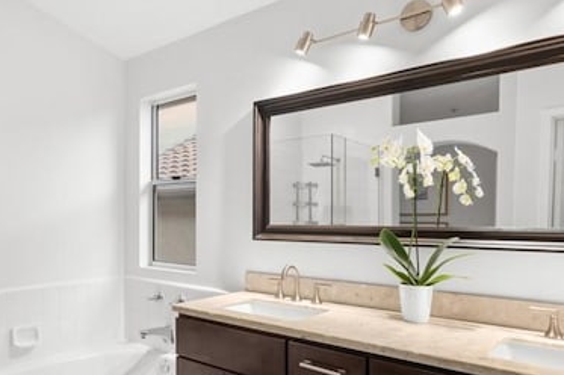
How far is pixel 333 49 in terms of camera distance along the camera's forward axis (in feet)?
7.58

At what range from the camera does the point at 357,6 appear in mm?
2239

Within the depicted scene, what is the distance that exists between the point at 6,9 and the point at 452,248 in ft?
8.98

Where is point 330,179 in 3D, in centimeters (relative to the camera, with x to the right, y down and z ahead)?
(23, -3, 228)

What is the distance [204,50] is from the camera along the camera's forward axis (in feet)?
9.19

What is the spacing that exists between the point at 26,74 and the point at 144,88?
78 cm

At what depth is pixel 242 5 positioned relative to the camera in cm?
256

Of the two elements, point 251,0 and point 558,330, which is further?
point 251,0

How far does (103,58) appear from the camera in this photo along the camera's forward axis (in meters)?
3.07

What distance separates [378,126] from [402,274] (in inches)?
26.9

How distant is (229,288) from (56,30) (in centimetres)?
199

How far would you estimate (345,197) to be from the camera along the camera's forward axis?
2210 millimetres

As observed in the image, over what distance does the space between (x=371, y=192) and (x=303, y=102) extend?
0.60 metres

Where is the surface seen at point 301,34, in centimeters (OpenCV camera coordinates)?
(8, -78, 241)

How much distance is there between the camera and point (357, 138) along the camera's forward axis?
2.20 metres

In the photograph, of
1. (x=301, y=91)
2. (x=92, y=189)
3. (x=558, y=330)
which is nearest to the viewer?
(x=558, y=330)

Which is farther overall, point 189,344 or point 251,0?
point 251,0

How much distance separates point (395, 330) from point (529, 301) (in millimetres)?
518

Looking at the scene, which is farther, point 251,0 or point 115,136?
point 115,136

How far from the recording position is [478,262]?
1896 millimetres

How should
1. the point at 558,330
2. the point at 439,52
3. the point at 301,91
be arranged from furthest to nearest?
1. the point at 301,91
2. the point at 439,52
3. the point at 558,330

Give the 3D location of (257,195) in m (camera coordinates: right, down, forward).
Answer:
(-0.14, 0.05, 2.46)

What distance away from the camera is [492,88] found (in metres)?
1.89
